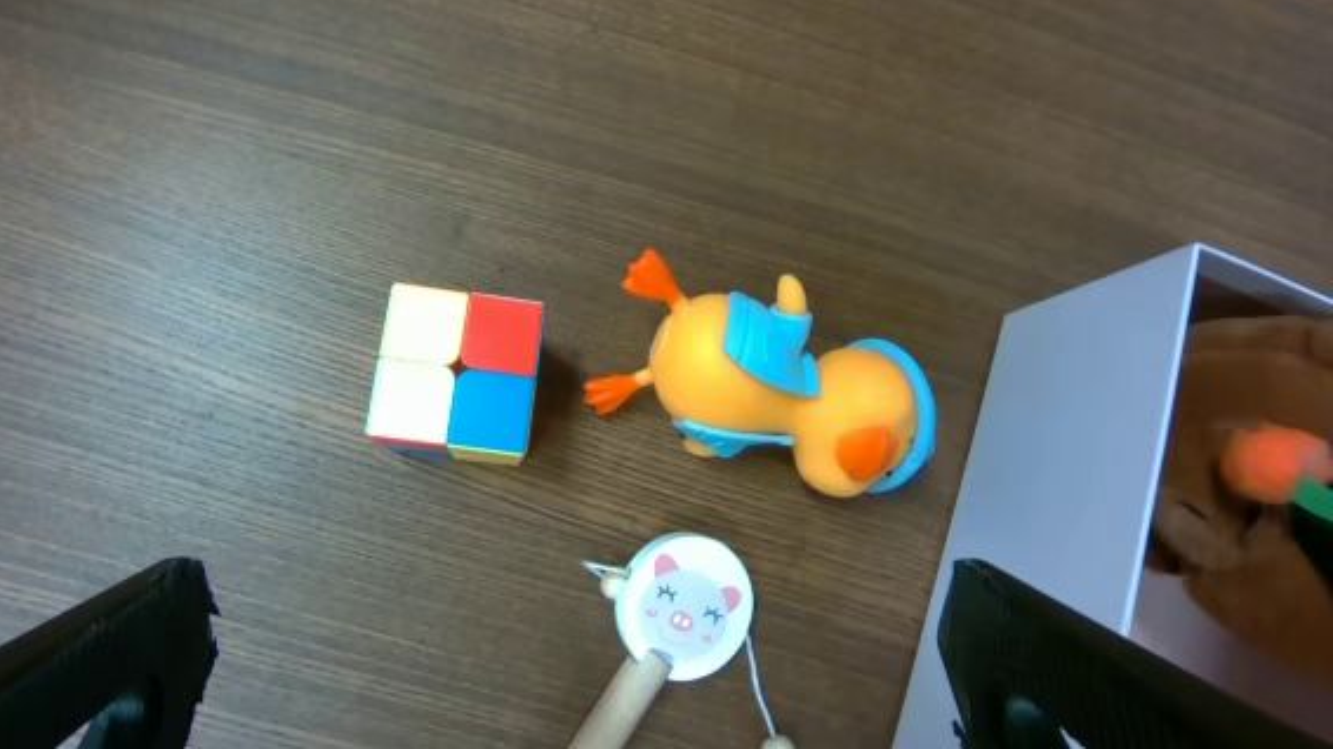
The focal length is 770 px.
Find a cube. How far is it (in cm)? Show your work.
Pixel: (493, 394)
Opposite edges: (452, 412), (529, 423)
Size in the image = √((529 − 452)² + (423 − 412)²) = 78 px
Physical size ≈ 2.4 cm
Distance from the camera = focal length × physical size ÷ size in the image = 770 × 2.4 ÷ 78 = 23.7 cm
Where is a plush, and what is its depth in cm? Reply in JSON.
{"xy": [1256, 564], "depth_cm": 22.9}
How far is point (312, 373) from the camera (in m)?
0.28
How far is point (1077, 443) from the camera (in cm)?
24.3
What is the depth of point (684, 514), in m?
0.29
